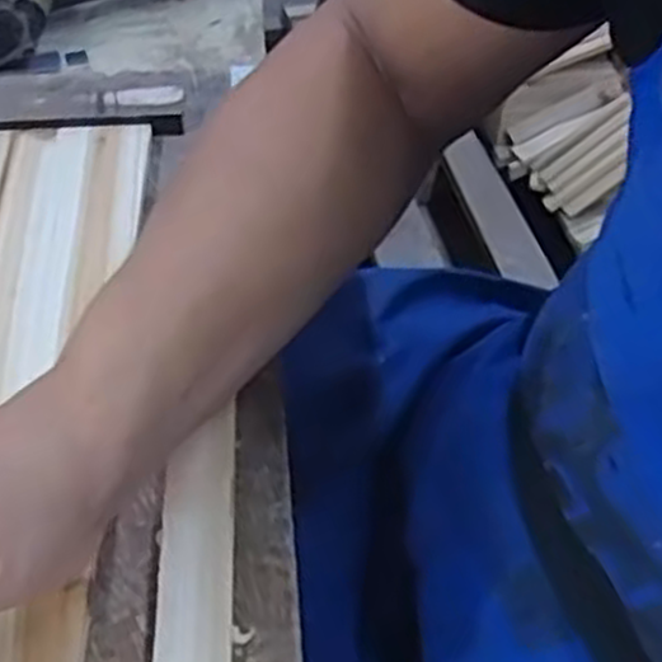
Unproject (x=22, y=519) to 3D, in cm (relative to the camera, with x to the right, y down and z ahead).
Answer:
(-9.1, 5.5, 28.8)

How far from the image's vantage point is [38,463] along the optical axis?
299 millimetres

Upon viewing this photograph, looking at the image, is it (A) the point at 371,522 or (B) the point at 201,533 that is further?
(A) the point at 371,522

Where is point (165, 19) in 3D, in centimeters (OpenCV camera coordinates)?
(-11.0, -21.0, 63.6)

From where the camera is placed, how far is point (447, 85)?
0.42 metres

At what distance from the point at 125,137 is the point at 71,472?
275mm

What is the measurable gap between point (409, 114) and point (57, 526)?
0.23m

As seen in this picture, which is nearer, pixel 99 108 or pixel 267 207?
pixel 267 207

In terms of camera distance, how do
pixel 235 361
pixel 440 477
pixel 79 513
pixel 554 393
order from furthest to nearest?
pixel 440 477 → pixel 554 393 → pixel 235 361 → pixel 79 513

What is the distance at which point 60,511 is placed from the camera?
298 millimetres

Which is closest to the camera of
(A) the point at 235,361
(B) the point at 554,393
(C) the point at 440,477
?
(A) the point at 235,361

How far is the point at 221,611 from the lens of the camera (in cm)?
37.7

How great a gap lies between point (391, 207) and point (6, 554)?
0.732 ft

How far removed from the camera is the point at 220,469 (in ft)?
1.36

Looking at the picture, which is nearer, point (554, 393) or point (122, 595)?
point (122, 595)

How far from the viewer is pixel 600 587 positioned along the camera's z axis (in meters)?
0.40

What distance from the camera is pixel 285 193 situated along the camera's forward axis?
0.38 metres

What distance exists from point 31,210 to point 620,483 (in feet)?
0.98

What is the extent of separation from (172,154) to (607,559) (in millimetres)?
297

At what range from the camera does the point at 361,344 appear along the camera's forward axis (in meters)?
0.56

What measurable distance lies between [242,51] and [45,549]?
1.335 ft

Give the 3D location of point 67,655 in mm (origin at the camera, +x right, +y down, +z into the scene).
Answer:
(-96, 116, 363)

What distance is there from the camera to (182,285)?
13.82 inches
